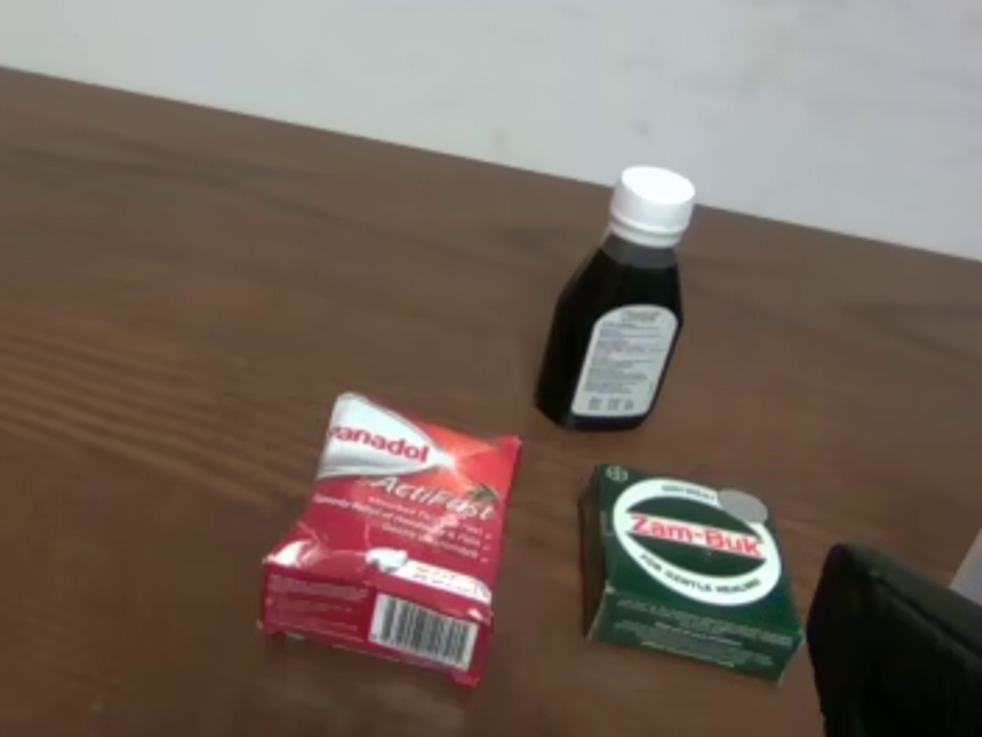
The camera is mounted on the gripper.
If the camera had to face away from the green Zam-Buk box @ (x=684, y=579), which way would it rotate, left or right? Left
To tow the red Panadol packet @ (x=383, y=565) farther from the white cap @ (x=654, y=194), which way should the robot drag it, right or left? Left
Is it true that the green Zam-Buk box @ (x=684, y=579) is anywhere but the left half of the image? Yes
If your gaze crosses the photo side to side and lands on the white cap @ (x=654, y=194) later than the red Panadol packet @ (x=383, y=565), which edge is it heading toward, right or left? Right
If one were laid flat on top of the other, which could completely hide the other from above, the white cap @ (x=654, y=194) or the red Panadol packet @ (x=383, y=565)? The red Panadol packet
